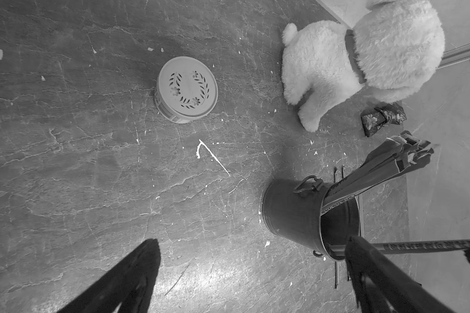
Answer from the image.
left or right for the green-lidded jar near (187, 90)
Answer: Left
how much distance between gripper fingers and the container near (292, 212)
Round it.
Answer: 19cm
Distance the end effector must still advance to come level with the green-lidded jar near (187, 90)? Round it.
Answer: 16cm
